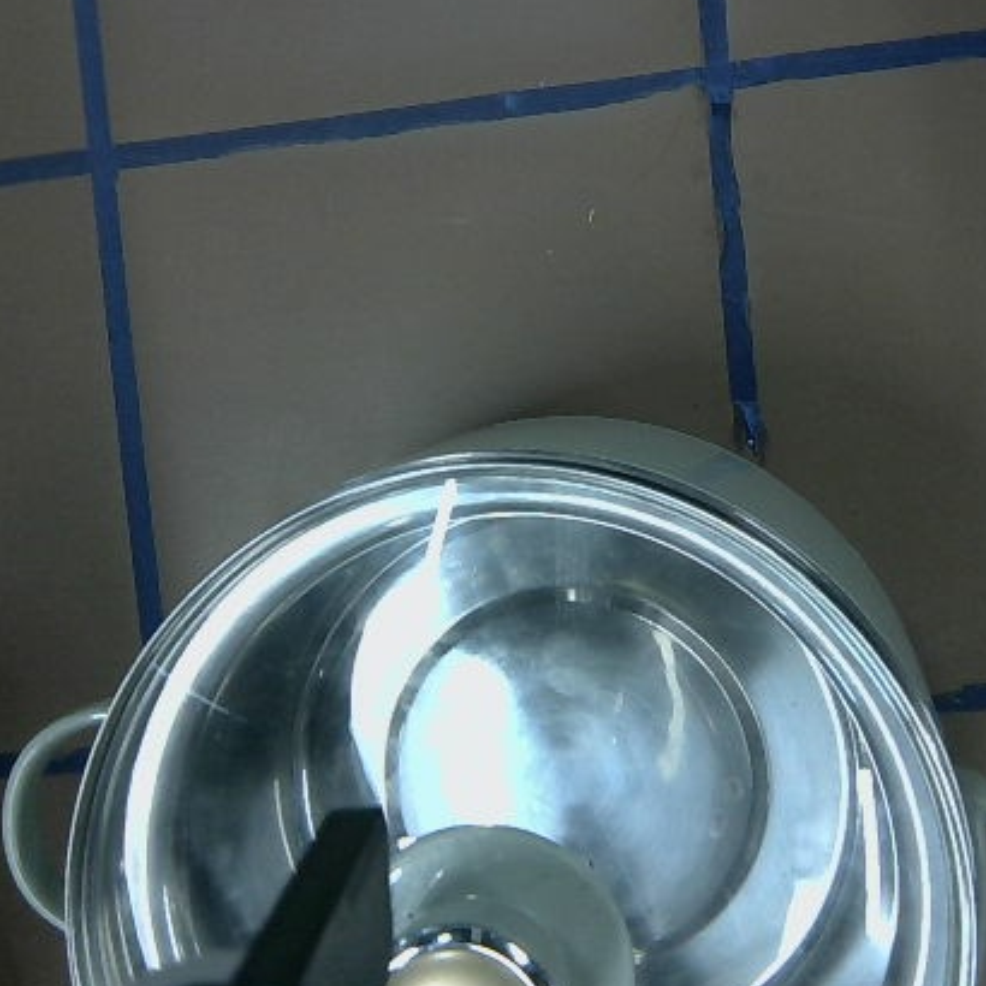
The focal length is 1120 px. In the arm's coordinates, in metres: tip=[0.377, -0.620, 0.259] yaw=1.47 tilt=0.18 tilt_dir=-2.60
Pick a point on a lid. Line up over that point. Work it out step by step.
Lid: pixel (532, 645)
Where the gripper would land: (745, 615)
Gap right in the image: about -0.074 m
Gap up in the image: about -0.012 m
Image right, in the arm's axes = (cos(yaw), sin(yaw)) = (cos(1.47), sin(1.47)) = (0.101, 0.995)
Image up, in the arm's axes = (-sin(yaw), cos(yaw)) = (-0.995, 0.101)
Move = gap right * image right + gap up * image up = -0.074 * (0.101, 0.995) + (-0.012) * (-0.995, 0.101) = (0.004, -0.075) m
Goal = tip + move = (0.377, -0.620) + (0.004, -0.075) = (0.381, -0.695) m
Length of the move = sqrt(0.004^2 + (-0.075)^2) = 0.075 m
Lined up to begin with (within 0.02 m)? 0.075 >= 0.02, so no
